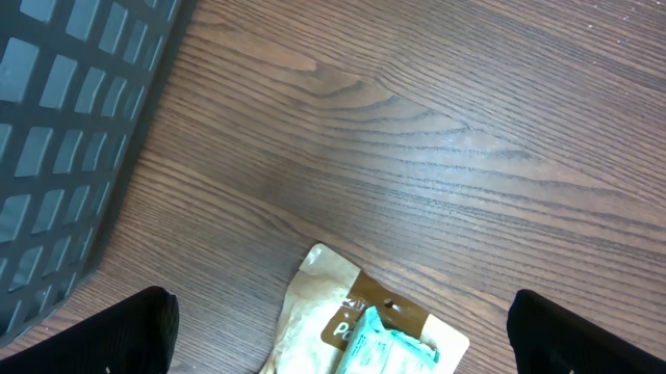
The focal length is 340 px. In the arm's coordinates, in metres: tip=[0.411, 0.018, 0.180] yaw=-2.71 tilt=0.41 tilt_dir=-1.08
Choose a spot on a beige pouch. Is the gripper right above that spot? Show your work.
Beige pouch: pixel (352, 319)
Where the gripper would land: (340, 219)
Gap right in the image ~ 0.010 m
Gap up in the image ~ -0.075 m
Image right, in the arm's axes = (cos(yaw), sin(yaw)) = (cos(-2.71), sin(-2.71)) = (-0.908, -0.418)
Image up, in the arm's axes = (-sin(yaw), cos(yaw)) = (0.418, -0.908)
Move = gap right * image right + gap up * image up = 0.010 * (-0.908, -0.418) + (-0.075) * (0.418, -0.908) = (-0.040, 0.064) m
Target = tip + move = (0.411, 0.018) + (-0.040, 0.064) = (0.371, 0.082) m
Length of the move = sqrt((-0.040)**2 + 0.064**2) = 0.075 m
Lined up (within 0.02 m)? 0.075 >= 0.02, so no
